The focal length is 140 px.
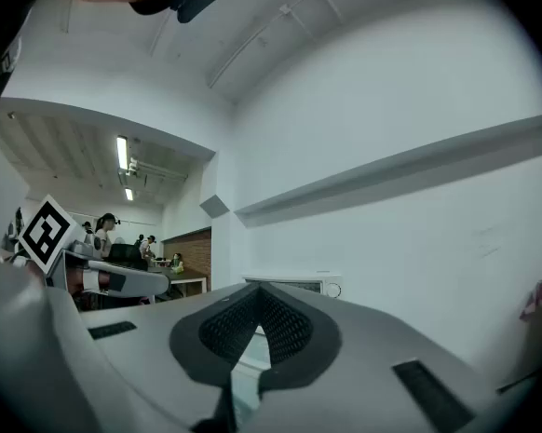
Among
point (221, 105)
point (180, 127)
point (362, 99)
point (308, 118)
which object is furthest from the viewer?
point (221, 105)

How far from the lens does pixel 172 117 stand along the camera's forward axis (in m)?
1.033

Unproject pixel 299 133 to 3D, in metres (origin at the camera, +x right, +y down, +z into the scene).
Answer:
(0.200, -0.567, 0.877)

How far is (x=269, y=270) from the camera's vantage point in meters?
1.075

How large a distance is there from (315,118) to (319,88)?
0.290 m

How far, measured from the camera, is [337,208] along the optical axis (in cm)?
81.5

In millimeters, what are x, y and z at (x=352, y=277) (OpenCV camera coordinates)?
(451, 334, 692)

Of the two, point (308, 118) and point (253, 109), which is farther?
point (253, 109)

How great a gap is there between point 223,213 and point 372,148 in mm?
1262

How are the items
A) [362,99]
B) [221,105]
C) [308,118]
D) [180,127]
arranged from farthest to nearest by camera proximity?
1. [221,105]
2. [180,127]
3. [308,118]
4. [362,99]

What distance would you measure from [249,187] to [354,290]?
1039mm

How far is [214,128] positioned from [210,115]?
219 mm

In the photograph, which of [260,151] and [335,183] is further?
[260,151]

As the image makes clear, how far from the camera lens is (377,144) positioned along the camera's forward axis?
549 mm

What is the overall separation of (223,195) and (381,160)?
1.190 meters

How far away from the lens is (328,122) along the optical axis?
29.01 inches

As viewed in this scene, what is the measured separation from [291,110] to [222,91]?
1.345m

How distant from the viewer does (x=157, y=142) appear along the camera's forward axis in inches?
42.23

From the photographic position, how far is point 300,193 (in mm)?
924

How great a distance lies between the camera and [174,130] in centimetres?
103.9

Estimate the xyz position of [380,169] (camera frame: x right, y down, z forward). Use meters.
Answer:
(0.578, -0.245, 0.621)

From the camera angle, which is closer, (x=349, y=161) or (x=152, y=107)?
(x=349, y=161)

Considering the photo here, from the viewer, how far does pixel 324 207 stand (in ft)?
2.857
